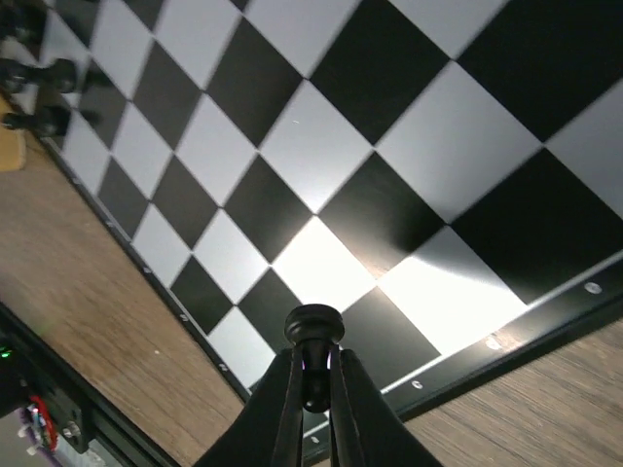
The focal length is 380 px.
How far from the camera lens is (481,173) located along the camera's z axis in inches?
4.05

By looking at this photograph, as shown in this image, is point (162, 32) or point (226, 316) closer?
point (162, 32)

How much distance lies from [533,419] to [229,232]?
0.133 metres

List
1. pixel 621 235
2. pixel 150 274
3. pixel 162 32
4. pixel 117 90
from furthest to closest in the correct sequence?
pixel 150 274
pixel 117 90
pixel 162 32
pixel 621 235

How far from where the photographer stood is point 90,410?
0.323 m

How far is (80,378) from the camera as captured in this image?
32.1 centimetres

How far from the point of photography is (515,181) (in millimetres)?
99

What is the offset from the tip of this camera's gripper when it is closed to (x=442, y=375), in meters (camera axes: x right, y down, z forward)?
(0.043, 0.013, 0.031)

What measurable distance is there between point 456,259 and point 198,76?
0.113 m

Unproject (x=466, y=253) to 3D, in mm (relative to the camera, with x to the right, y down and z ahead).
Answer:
(46, 6, 111)

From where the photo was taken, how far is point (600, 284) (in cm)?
9.6

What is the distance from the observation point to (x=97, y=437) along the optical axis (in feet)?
1.108

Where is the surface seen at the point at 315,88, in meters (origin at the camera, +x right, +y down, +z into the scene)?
(0.002, -0.046, 0.120)

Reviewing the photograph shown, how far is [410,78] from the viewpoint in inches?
4.13

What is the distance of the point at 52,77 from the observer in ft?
0.576

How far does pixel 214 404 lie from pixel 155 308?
0.068m

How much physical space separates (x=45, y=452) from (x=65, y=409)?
133 millimetres

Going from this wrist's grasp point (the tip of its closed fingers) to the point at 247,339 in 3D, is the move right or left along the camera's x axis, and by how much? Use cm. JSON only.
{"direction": "left", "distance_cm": 3.0}

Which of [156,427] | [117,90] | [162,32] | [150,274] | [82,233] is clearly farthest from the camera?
[156,427]

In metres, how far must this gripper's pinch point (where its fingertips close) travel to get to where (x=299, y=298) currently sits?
0.055

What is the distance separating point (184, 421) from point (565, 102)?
0.270 meters

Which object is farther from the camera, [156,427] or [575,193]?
[156,427]

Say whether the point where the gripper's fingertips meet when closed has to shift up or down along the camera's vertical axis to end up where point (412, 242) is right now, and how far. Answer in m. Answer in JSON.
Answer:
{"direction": "up", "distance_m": 0.032}

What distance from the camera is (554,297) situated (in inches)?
4.03

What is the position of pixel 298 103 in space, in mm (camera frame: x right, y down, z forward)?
(-4, -43, 124)

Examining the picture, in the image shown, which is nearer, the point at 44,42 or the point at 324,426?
the point at 324,426

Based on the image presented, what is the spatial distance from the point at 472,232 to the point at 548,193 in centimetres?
2.1
